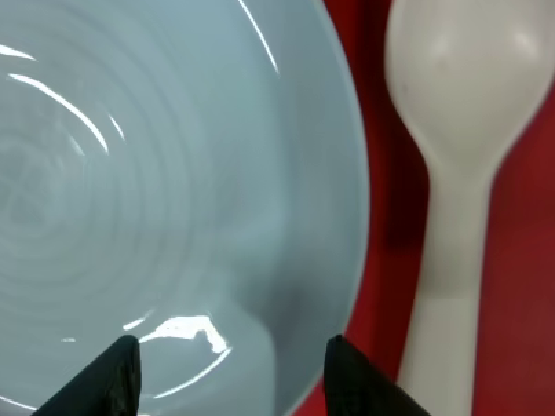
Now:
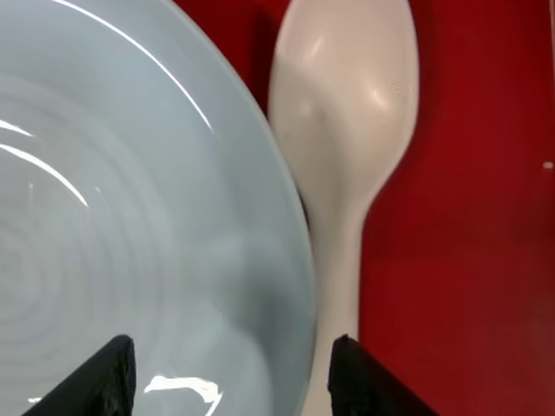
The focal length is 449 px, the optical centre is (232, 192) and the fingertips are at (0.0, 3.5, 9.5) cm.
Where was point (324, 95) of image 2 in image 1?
[456, 32]
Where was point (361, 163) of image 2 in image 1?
[491, 115]
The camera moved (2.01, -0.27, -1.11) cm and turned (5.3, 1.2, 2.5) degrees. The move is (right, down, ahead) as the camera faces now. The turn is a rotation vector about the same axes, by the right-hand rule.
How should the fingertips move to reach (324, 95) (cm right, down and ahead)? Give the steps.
In image 1: (456, 32)
Lens distortion: small
Corrected for the turn = (456, 32) rotated by (-5.3, -1.2, -2.5) degrees = (432, 70)
Disparity in x = 432 - 324 = 108 px
Pixels from centre = 432 - 232 = 200 px
Depth = (focal length · move right - pixels from centre · move ahead) / disparity = (449 · 2.01 - 200 · (-1.11)) / 108 = (902.49 - (-222)) / 108 = 1124.49 / 108 = 10.4 cm
Right of the camera = (x - centre x) · depth / focal length = (324 - 232) · 10.4 / 449 = 2.1 cm
Down from the camera = (y - centre y) · depth / focal length = (95 - 192) · 10.4 / 449 = -2.2 cm
From the fingertips = (right, down, depth) - fingertips = (2.1, -2.2, 10.4) - (0.0, 3.5, 9.5) = (2.1, -5.7, 0.9) cm
Between the fingers? no
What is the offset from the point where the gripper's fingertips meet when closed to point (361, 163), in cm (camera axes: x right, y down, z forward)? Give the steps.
In image 1: (491, 115)
Lens distortion: small
Corrected for the turn = (491, 115) rotated by (-5.3, -1.2, -2.5) degrees = (473, 147)
Disparity in x = 473 - 361 = 112 px
Pixels from centre = 473 - 232 = 241 px
Depth = (focal length · move right - pixels from centre · move ahead) / disparity = (449 · 2.01 - 241 · (-1.11)) / 112 = (902.49 - (-267.51)) / 112 = 1170 / 112 = 10.4 cm
Right of the camera = (x - centre x) · depth / focal length = (361 - 232) · 10.4 / 449 = 3.0 cm
Down from the camera = (y - centre y) · depth / focal length = (163 - 192) · 10.4 / 449 = -0.7 cm
From the fingertips = (right, down, depth) - fingertips = (3.0, -0.7, 10.4) - (0.0, 3.5, 9.5) = (3.0, -4.2, 0.9) cm
Between the fingers? no
